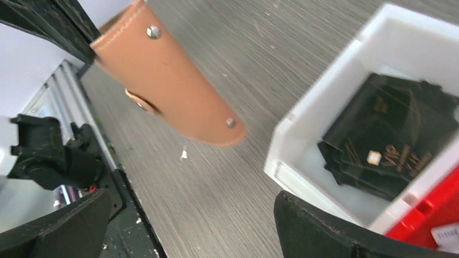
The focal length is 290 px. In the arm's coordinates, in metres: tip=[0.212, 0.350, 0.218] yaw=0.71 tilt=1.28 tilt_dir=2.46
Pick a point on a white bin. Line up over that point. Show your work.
White bin: at (408, 46)
Where the gripper would land: (282, 232)
Error right in the picture ≈ 0.141 m
Error up in the picture ≈ 0.145 m
Picture right, in the arm's axes = (cos(yaw), sin(yaw)) = (cos(0.71), sin(0.71)) = (0.758, 0.652)
Picture up, in the arm's axes = (-sin(yaw), cos(yaw)) = (-0.652, 0.758)
Move = error right * picture right + error up * picture up = 0.141 * (0.758, 0.652) + 0.145 * (-0.652, 0.758) = (0.012, 0.202) m
Goal = tip + move = (0.212, 0.350) + (0.012, 0.202) = (0.224, 0.552) m
Length of the move = sqrt(0.012^2 + 0.202^2) = 0.202 m
Lined up to begin with (within 0.02 m)? 0.202 >= 0.02, so no
